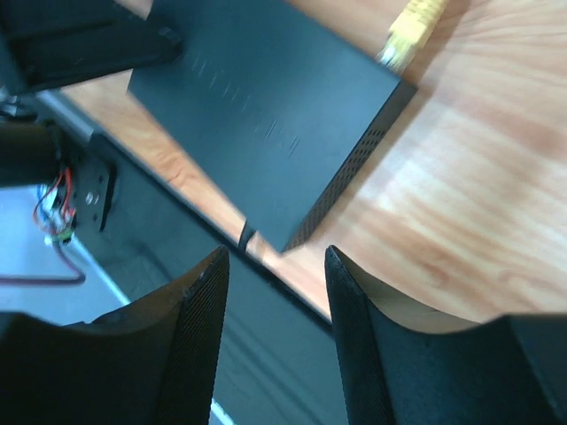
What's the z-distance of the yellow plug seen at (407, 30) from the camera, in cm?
14 centimetres, roughly.
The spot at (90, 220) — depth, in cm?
The depth is 33 centimetres.
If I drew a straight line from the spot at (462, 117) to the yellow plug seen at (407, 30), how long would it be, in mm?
~41 millimetres
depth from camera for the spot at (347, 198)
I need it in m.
The depth is 0.18 metres.
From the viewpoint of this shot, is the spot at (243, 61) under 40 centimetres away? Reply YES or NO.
YES
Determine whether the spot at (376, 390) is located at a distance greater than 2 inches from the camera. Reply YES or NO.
YES
